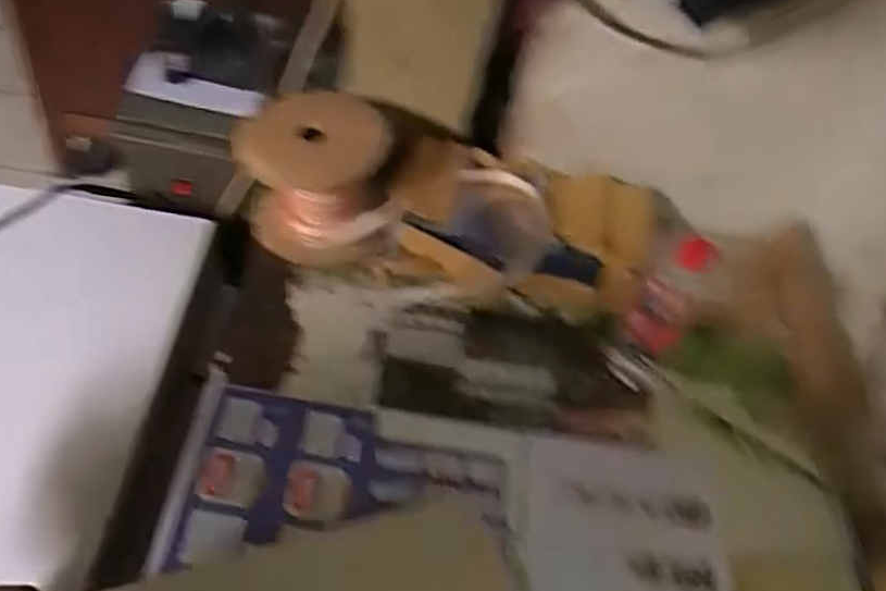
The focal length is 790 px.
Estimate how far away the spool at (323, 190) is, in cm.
83.7
